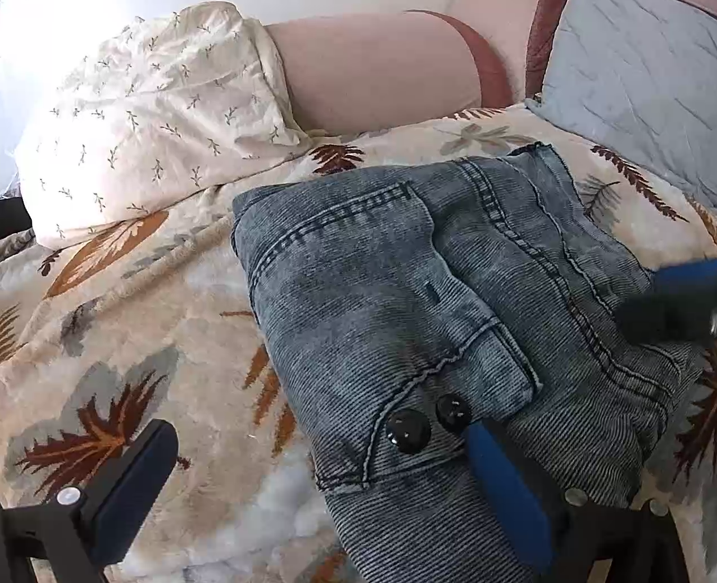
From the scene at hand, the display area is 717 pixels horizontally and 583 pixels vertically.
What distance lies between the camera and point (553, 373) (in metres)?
0.11

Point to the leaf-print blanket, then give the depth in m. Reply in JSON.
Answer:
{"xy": [110, 339], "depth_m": 0.203}

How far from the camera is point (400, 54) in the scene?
0.47m

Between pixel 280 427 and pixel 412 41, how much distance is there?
0.60 m

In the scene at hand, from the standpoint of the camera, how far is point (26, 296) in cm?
26.7

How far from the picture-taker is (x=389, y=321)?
0.13m

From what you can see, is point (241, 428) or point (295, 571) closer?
point (295, 571)

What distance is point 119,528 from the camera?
0.173ft

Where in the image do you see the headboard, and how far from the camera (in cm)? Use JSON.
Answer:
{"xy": [381, 73], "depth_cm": 46.9}

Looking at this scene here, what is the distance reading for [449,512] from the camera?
8.7cm

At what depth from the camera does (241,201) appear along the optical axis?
19.0 centimetres

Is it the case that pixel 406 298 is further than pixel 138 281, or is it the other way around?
pixel 138 281

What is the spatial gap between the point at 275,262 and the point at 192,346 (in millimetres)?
90

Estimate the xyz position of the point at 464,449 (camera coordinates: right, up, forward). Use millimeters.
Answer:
(35, -49, 100)

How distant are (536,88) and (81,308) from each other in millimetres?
796

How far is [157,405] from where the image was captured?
0.534 ft

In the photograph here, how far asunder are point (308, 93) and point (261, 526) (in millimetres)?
508

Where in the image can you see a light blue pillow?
[653,90]

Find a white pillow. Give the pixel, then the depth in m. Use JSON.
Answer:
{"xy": [155, 118], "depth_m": 0.310}

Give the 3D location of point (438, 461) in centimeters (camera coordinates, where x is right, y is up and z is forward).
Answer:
(2.7, -5.3, 9.9)

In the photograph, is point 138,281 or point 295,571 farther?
point 138,281
